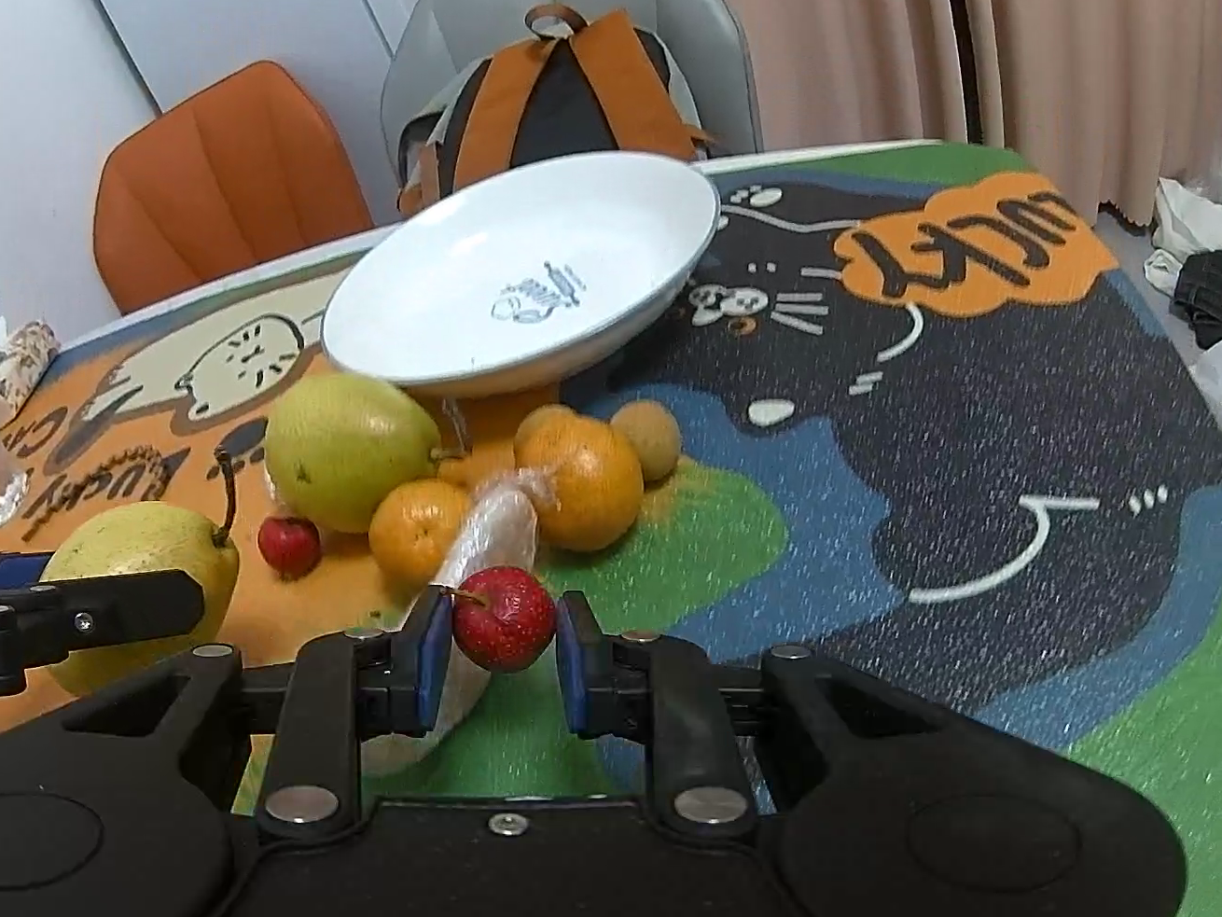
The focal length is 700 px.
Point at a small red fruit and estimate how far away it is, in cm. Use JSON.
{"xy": [500, 614], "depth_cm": 13.4}
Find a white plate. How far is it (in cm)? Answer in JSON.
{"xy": [532, 273], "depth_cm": 37.9}
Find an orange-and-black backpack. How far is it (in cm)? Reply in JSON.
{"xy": [578, 88], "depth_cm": 66.6}
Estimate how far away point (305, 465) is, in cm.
25.0
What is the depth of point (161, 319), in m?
0.613
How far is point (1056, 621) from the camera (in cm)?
14.9
